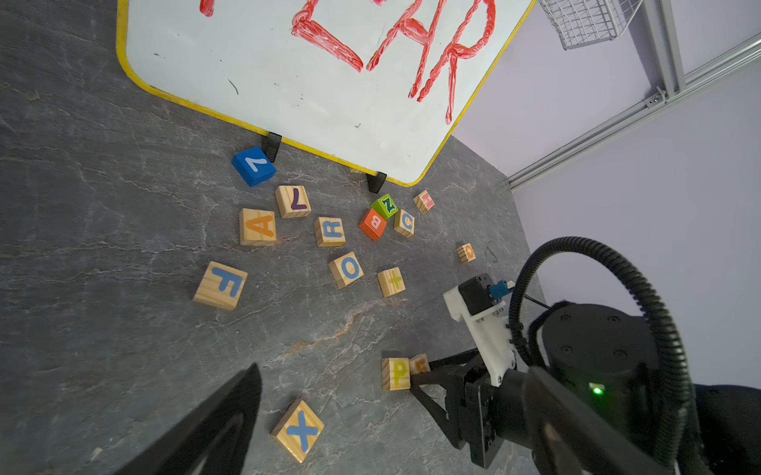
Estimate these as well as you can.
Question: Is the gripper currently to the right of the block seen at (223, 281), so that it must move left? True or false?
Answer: True

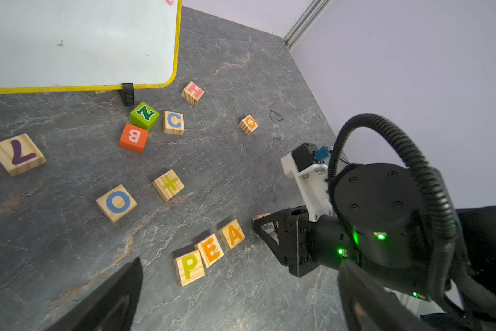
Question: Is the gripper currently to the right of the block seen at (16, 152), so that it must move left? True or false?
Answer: True

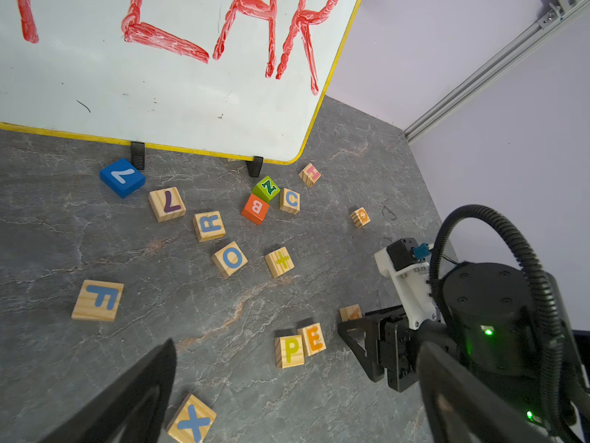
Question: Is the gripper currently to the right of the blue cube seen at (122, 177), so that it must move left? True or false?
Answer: True

